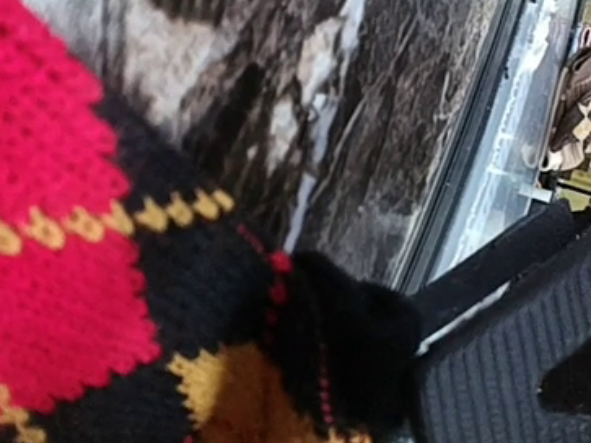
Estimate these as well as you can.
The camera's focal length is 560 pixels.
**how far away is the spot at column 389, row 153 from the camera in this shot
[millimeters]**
The camera is 129 mm from the spot at column 389, row 153.

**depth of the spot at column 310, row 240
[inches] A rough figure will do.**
It's 4 in away.

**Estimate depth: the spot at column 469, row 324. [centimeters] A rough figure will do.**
Its depth is about 6 cm.

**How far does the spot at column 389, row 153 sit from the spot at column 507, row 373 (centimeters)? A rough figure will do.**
About 8 cm.

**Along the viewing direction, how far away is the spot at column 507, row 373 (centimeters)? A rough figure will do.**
It's 6 cm away.

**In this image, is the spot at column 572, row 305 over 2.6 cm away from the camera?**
Yes.

